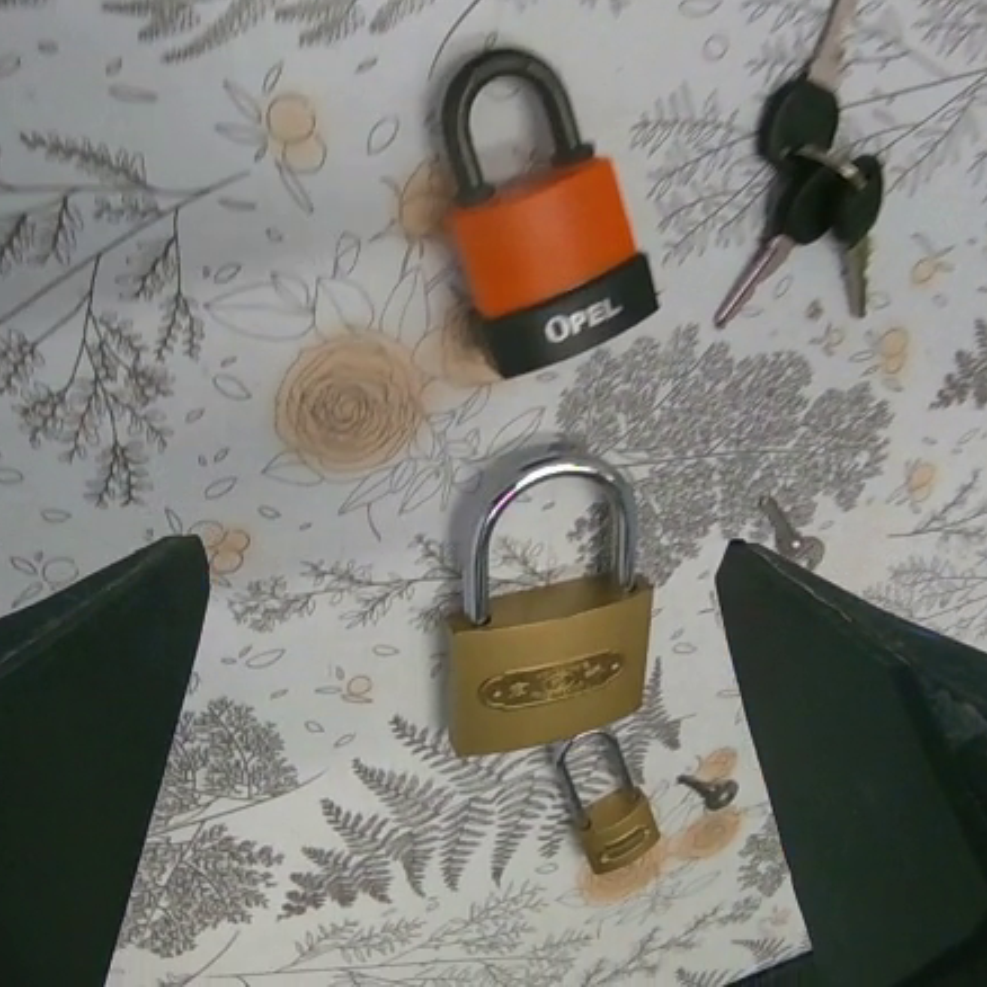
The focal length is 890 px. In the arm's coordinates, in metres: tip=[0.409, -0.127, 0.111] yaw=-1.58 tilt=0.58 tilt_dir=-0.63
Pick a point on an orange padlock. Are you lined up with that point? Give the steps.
Orange padlock: at (546, 244)
Spot straight below the gripper: (337, 388)
Error right in the picture ≈ 0.047 m
Error up in the picture ≈ 0.037 m
Picture right, in the arm's axes = (cos(yaw), sin(yaw)) = (cos(-1.58), sin(-1.58)) = (-0.009, -1.000)
Picture up, in the arm's axes = (-sin(yaw), cos(yaw)) = (1.000, -0.009)
Move = error right × picture right + error up × picture up = 0.047 × (-0.009, -1.000) + 0.037 × (1.000, -0.009) = (0.037, -0.047) m
Target = tip + move = (0.409, -0.127) + (0.037, -0.047) = (0.446, -0.174) m
Length of the move = √(0.037² + (-0.047)²) = 0.060 m
Lined up (within 0.02 m)? 0.060 ≥ 0.02, so no
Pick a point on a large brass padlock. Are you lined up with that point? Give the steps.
Large brass padlock: at (550, 636)
Spot straight below the gripper: (337, 388)
Error right in the picture ≈ 0.058 m
Error up in the picture ≈ -0.081 m
Picture right, in the arm's axes = (cos(yaw), sin(yaw)) = (cos(-1.58), sin(-1.58)) = (-0.009, -1.000)
Picture up, in the arm's axes = (-sin(yaw), cos(yaw)) = (1.000, -0.009)
Move = error right × picture right + error up × picture up = 0.058 × (-0.009, -1.000) + (-0.081) × (1.000, -0.009) = (-0.082, -0.057) m
Target = tip + move = (0.409, -0.127) + (-0.082, -0.057) = (0.327, -0.184) m
Length of the move = √((-0.082)² + (-0.057)²) = 0.100 m
Lined up (within 0.02 m)? 0.100 ≥ 0.02, so no
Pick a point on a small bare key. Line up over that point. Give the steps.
Small bare key: at (789, 532)
Spot straight below the gripper: (337, 388)
Error right in the picture ≈ 0.156 m
Error up in the picture ≈ -0.072 m
Picture right, in the arm's axes = (cos(yaw), sin(yaw)) = (cos(-1.58), sin(-1.58)) = (-0.009, -1.000)
Picture up, in the arm's axes = (-sin(yaw), cos(yaw)) = (1.000, -0.009)
Move = error right × picture right + error up × picture up = 0.156 × (-0.009, -1.000) + (-0.072) × (1.000, -0.009) = (-0.073, -0.155) m
Target = tip + move = (0.409, -0.127) + (-0.073, -0.155) = (0.336, -0.282) m
Length of the move = √((-0.073)² + (-0.155)²) = 0.171 m
Lined up to begin with (within 0.02 m)? 0.171 ≥ 0.02, so no
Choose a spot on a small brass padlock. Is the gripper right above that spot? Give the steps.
Small brass padlock: at (607, 821)
Spot straight below the gripper: (337, 388)
Error right in the picture ≈ 0.091 m
Error up in the picture ≈ -0.179 m
Picture right, in the arm's axes = (cos(yaw), sin(yaw)) = (cos(-1.58), sin(-1.58)) = (-0.009, -1.000)
Picture up, in the arm's axes = (-sin(yaw), cos(yaw)) = (1.000, -0.009)
Move = error right × picture right + error up × picture up = 0.091 × (-0.009, -1.000) + (-0.179) × (1.000, -0.009) = (-0.180, -0.089) m
Target = tip + move = (0.409, -0.127) + (-0.180, -0.089) = (0.229, -0.216) m
Length of the move = √((-0.180)² + (-0.089)²) = 0.201 m
Lined up (within 0.02 m)? 0.201 ≥ 0.02, so no
